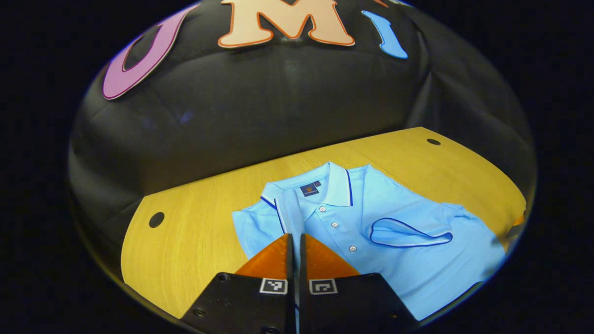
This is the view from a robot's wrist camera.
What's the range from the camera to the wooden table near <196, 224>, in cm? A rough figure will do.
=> about 23 cm
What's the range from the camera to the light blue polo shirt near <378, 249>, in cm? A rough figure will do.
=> about 15 cm
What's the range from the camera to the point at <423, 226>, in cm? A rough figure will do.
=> about 16 cm
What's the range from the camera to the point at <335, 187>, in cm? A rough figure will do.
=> about 26 cm
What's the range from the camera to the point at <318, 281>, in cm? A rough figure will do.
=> about 6 cm
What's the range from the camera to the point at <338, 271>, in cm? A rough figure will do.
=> about 7 cm
